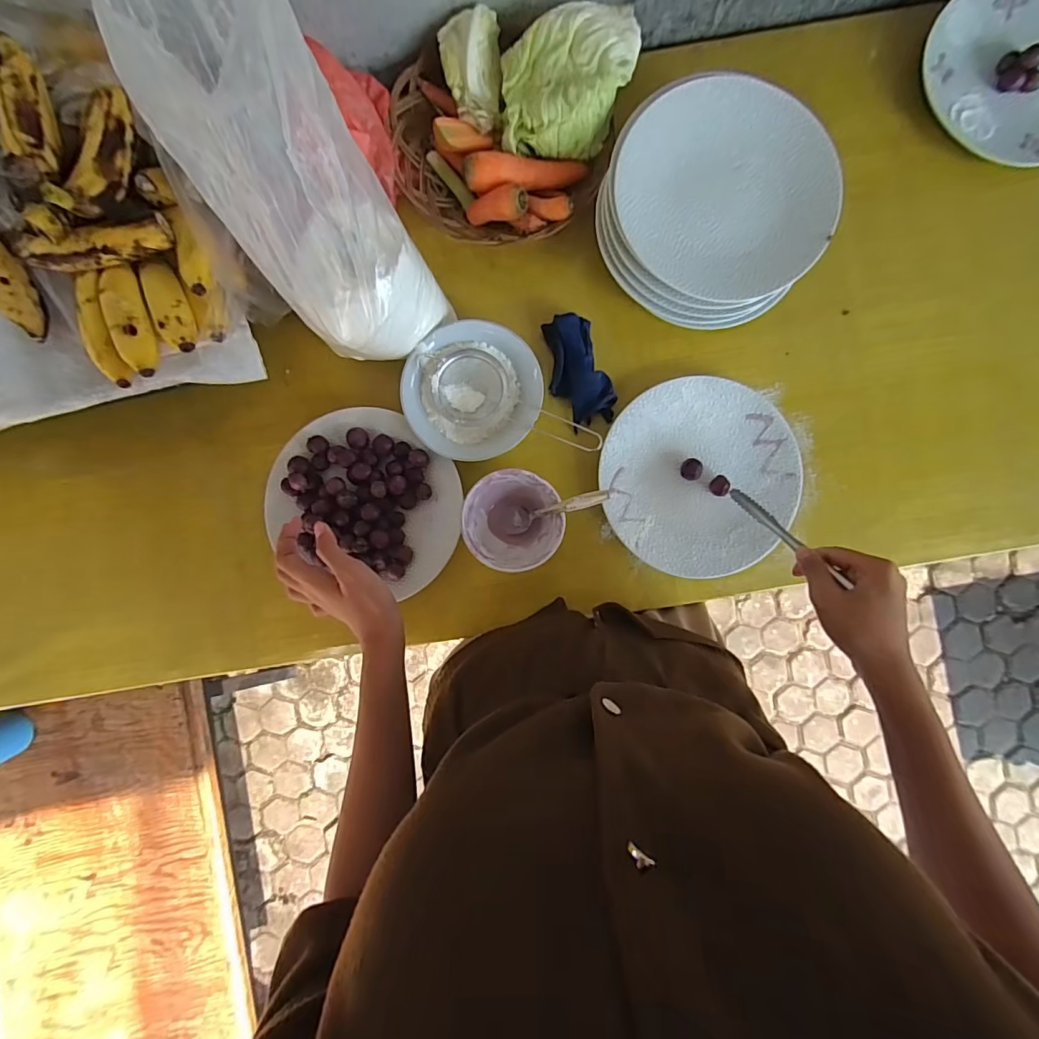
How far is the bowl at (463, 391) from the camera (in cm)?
52.2
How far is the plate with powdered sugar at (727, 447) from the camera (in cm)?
52.1
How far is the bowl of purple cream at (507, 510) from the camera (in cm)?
49.7
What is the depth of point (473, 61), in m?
0.468
